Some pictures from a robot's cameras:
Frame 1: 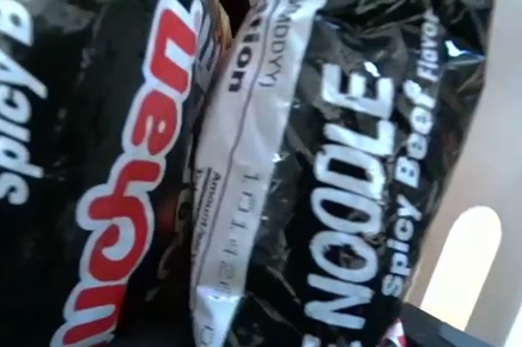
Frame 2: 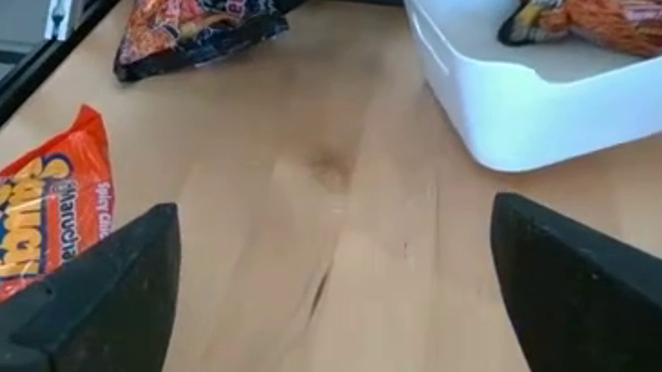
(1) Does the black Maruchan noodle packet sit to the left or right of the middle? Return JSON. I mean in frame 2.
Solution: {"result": "left"}
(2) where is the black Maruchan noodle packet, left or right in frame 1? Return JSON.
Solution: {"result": "right"}
